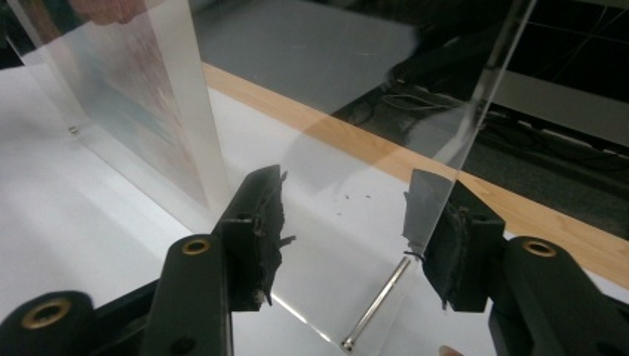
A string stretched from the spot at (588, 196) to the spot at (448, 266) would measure 1717 mm.
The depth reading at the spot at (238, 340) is 182 mm.
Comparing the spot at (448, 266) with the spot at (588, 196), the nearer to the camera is the spot at (448, 266).
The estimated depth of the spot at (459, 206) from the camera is 79 mm.
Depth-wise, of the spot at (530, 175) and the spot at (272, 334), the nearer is the spot at (272, 334).
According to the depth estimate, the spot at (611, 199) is 1356 mm from the camera.
